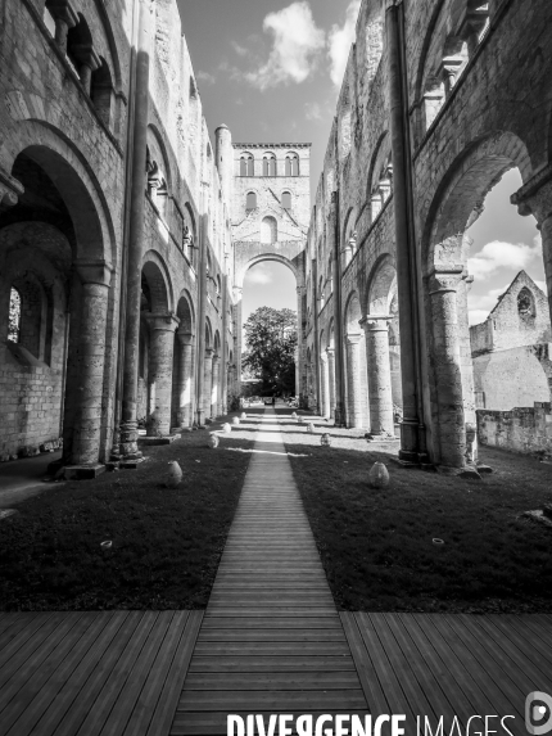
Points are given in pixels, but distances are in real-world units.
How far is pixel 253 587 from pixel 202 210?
719 inches

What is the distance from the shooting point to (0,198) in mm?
4453

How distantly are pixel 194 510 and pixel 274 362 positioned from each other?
42.6 m

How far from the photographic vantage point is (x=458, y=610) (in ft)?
9.95

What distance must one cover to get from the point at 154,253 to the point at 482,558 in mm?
10570

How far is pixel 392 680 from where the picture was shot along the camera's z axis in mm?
2323

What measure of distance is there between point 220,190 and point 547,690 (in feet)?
97.4

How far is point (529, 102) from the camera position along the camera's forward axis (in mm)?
5066

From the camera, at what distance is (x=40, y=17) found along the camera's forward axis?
5.34 metres

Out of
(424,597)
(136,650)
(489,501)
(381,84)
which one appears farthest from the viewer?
(381,84)

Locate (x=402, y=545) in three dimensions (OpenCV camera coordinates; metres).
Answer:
(1.38, 1.94, 4.16)

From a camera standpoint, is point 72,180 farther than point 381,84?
No

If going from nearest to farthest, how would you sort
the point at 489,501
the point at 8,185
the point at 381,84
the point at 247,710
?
the point at 247,710, the point at 8,185, the point at 489,501, the point at 381,84

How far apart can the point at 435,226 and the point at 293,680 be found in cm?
832

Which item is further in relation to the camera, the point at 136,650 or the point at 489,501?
the point at 489,501

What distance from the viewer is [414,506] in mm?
5553

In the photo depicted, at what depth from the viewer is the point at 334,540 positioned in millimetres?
4391

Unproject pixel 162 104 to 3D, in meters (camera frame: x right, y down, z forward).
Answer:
(-3.58, -8.27, 11.86)

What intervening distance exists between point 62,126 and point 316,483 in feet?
24.0

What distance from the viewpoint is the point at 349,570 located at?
3649 millimetres

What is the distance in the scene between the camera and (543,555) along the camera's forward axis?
12.8ft

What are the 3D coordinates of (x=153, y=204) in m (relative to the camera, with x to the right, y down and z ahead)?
(-3.48, -4.62, 10.69)

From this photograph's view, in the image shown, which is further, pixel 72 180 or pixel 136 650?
pixel 72 180
